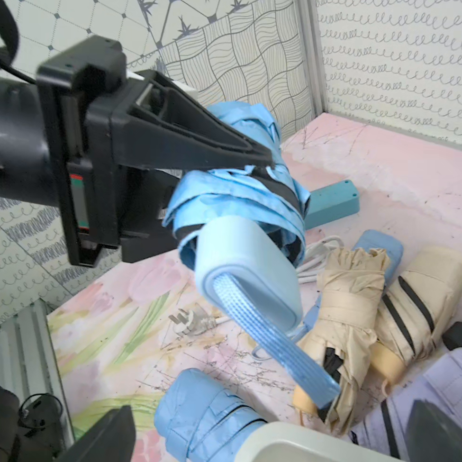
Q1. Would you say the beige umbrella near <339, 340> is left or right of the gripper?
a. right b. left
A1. a

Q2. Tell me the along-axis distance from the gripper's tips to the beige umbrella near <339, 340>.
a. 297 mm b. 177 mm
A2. b

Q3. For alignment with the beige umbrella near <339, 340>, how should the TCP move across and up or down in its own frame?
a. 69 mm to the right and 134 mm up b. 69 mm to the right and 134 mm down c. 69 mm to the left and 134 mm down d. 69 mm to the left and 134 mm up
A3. b

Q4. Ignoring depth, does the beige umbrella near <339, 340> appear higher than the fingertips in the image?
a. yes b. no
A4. a

